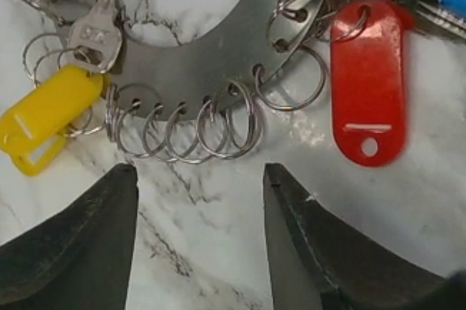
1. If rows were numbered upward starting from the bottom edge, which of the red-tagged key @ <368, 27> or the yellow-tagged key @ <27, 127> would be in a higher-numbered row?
The red-tagged key
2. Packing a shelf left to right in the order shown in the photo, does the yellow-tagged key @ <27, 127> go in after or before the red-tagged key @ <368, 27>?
Before
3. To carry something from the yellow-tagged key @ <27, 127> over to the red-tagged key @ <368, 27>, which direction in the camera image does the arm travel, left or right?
Right
